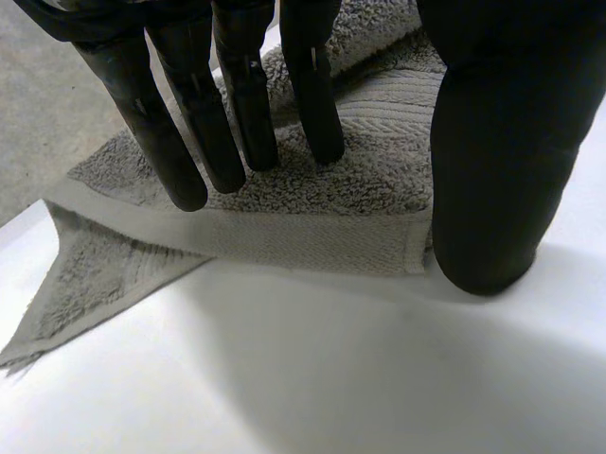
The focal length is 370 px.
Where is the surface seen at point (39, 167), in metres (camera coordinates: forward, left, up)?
(0.504, 0.362, 0.085)

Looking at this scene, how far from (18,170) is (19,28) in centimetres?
17.7

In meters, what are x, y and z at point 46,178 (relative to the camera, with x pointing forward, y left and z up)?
(0.511, 0.357, 0.072)

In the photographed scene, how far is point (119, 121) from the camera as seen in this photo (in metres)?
0.553

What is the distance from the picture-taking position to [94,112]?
530 mm

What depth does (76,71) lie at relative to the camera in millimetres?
507

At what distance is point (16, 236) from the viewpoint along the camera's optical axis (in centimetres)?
42.9

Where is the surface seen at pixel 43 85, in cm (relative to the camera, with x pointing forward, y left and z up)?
(48.9, 34.6, 19.2)

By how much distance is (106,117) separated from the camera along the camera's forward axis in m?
0.542

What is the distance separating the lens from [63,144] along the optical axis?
0.516 metres

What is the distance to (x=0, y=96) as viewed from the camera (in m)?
0.465

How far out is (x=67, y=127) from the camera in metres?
0.515

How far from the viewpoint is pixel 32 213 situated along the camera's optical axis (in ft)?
1.538
